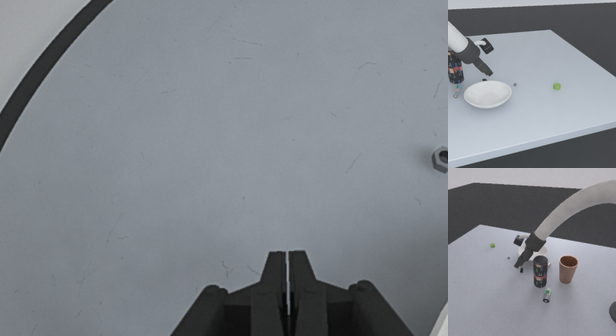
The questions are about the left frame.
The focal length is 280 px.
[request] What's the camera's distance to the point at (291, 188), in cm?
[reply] 15.2 cm.
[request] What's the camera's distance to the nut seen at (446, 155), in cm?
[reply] 11.8 cm.
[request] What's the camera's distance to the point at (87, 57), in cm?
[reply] 40.3 cm.
